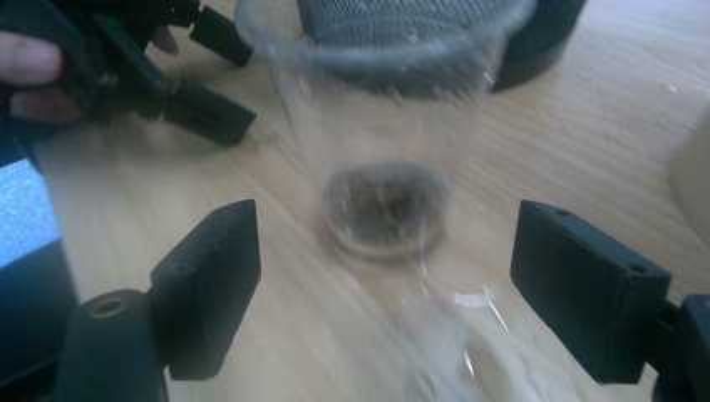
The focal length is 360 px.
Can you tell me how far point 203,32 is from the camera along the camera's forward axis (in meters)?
0.235

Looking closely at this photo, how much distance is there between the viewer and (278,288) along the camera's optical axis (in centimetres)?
14.1

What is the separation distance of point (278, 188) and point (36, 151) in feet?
0.532

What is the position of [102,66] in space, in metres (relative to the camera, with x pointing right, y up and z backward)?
(-0.109, 0.059, -0.156)

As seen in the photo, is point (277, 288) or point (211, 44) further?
point (211, 44)

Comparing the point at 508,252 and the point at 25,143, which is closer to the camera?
the point at 508,252

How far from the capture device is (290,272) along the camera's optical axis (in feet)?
0.479

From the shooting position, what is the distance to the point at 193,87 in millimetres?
178

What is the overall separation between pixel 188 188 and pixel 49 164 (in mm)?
96

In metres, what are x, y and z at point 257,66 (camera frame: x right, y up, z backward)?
(-0.070, 0.098, -0.262)

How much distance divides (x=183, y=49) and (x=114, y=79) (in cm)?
14.6

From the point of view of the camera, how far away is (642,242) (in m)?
0.140

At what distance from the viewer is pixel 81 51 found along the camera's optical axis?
150mm

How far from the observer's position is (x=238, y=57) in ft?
0.828

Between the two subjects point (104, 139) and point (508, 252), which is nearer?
point (508, 252)

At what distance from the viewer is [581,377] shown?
111 mm

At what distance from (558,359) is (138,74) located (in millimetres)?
202
